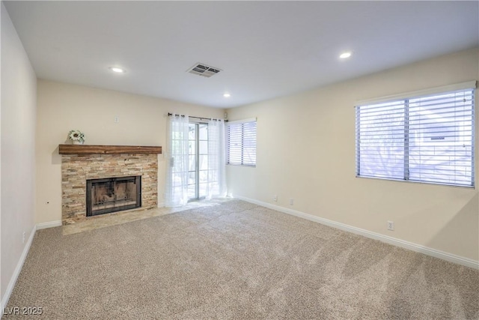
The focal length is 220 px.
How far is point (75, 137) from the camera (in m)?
3.799
